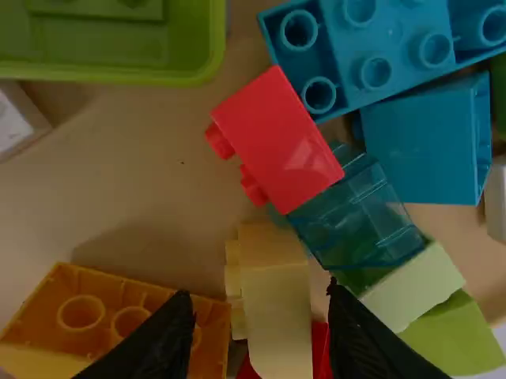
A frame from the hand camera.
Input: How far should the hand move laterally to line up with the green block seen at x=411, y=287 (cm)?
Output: right 4.4 centimetres
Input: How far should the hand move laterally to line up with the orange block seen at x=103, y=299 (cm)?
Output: left 5.6 centimetres
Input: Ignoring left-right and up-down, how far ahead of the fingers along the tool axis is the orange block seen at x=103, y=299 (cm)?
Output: ~1.1 centimetres
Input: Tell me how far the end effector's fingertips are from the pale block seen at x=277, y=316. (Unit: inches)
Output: ~0.3 inches
